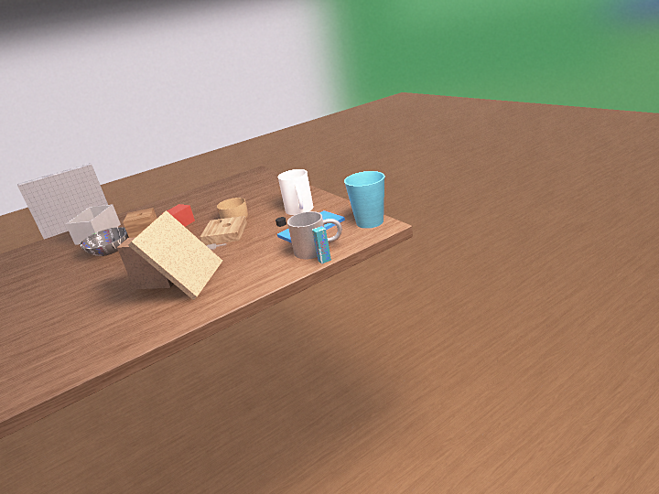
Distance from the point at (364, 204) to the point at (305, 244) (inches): 7
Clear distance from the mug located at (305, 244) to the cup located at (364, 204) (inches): 3
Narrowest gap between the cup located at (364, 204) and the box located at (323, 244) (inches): 5
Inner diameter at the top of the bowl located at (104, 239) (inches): 4
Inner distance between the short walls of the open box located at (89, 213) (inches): 4
